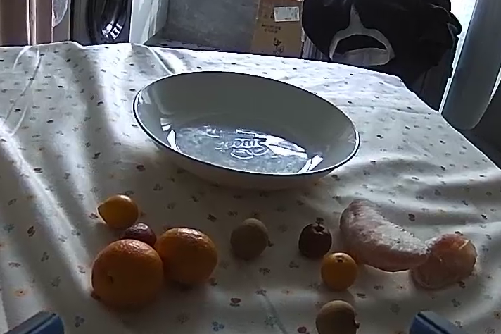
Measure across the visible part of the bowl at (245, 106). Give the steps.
Physical span ≈ 20.4 cm
Edges: (133, 113), (358, 149)
Span in pixels = √((358 − 133)² + (149 − 113)²) = 228 px
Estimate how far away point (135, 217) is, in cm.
37.7
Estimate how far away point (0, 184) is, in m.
0.388
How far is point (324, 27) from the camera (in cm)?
143.8
